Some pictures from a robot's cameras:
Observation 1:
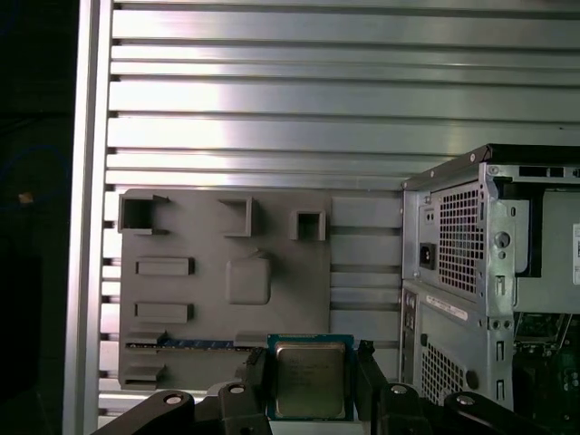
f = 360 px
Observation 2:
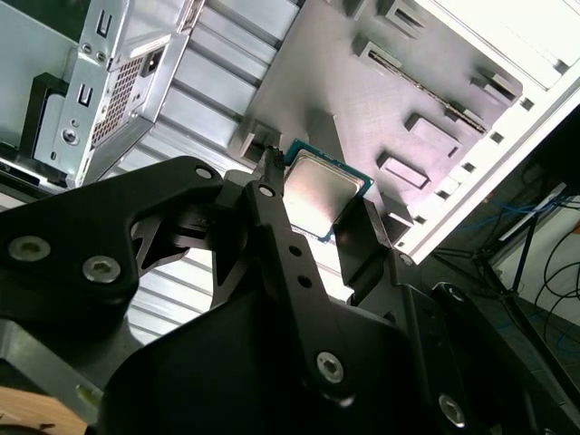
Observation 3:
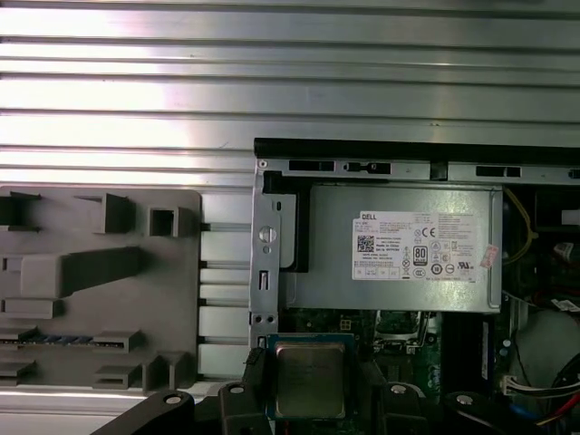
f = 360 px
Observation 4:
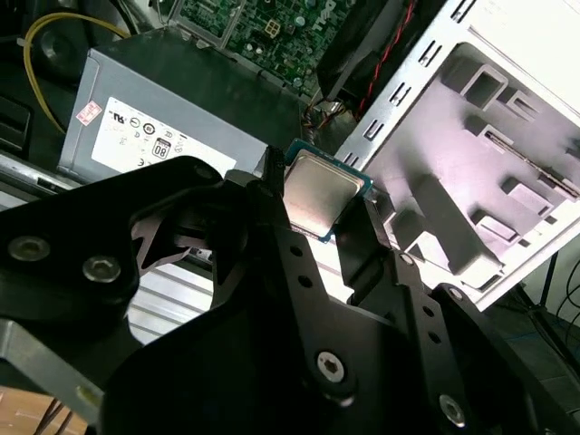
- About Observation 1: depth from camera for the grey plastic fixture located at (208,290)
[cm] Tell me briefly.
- Roughly 37.4 cm.
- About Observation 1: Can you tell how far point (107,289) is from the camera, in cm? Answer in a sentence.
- Point (107,289) sits about 38.3 cm away.
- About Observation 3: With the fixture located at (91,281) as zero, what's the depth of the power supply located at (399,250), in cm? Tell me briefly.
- About -5.8 cm.
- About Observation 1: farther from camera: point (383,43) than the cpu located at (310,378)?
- Yep.
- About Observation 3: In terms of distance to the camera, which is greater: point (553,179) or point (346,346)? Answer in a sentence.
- Point (553,179) is farther.
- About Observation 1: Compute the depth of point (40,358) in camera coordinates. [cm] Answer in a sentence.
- It's roughly 122.8 cm from the lens.
